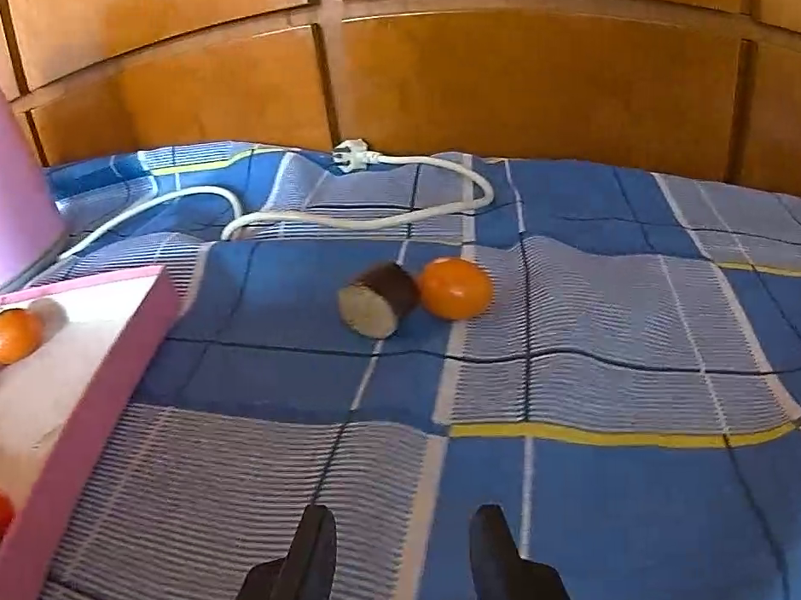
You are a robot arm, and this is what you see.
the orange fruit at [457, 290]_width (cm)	3.9
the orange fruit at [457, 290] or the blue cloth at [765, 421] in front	blue cloth
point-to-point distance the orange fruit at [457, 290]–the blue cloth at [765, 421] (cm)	17.1
